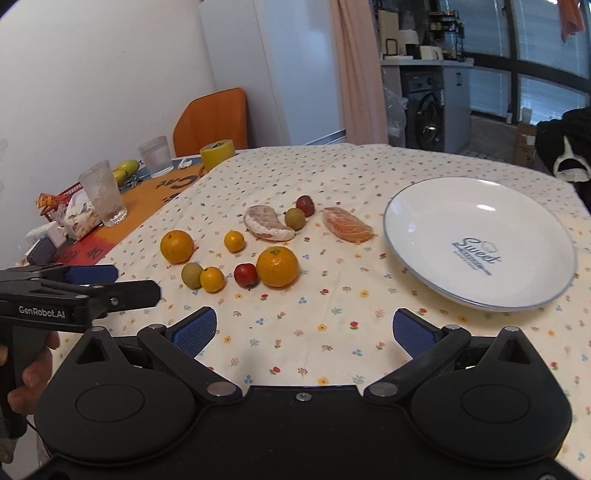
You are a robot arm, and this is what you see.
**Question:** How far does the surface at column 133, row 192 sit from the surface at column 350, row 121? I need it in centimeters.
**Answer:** About 98.4cm

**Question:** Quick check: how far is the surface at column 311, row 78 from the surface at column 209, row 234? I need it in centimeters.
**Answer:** About 94.8cm

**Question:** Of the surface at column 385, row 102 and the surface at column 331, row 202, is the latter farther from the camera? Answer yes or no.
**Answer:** No

